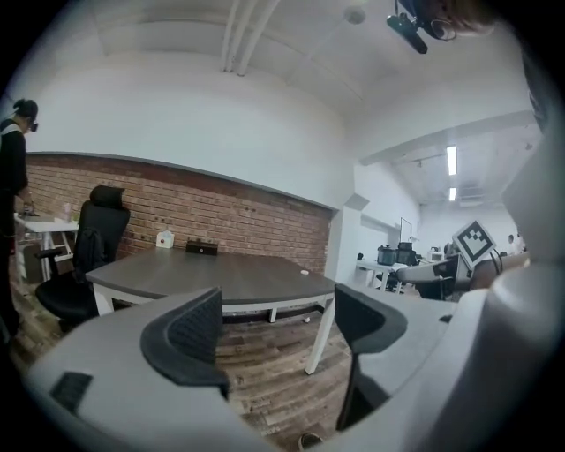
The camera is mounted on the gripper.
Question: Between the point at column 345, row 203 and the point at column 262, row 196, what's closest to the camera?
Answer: the point at column 262, row 196

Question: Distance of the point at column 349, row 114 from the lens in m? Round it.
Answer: 1.9 meters or so.

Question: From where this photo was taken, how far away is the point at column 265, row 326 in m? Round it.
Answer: Maybe 1.2 meters.

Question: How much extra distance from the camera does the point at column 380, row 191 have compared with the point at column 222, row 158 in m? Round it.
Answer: That's about 1.3 meters.

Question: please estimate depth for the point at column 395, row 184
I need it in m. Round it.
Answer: Its depth is about 2.9 meters.

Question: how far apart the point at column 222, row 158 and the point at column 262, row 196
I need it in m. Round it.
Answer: 0.5 meters

